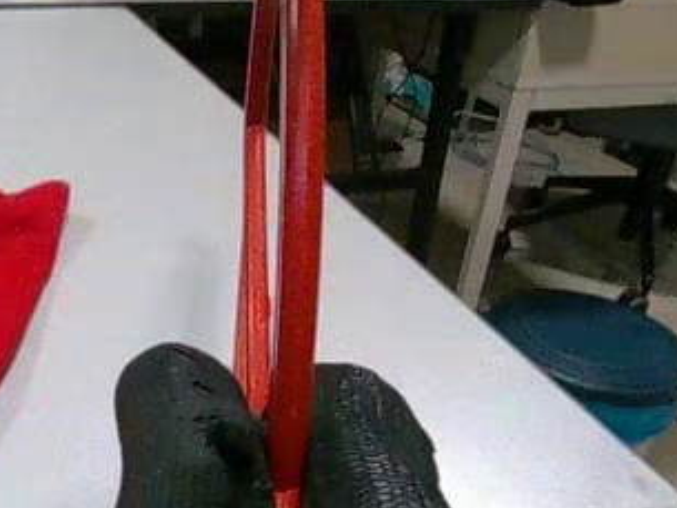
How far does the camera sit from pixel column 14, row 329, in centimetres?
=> The depth is 32.2 centimetres.
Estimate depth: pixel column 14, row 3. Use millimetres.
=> About 845 millimetres.
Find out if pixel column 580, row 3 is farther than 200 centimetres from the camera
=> No.
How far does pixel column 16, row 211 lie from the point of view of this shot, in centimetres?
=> Close to 39.4 centimetres.
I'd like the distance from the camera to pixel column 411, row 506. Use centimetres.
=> About 6.8 centimetres.
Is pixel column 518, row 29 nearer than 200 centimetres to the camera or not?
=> Yes.
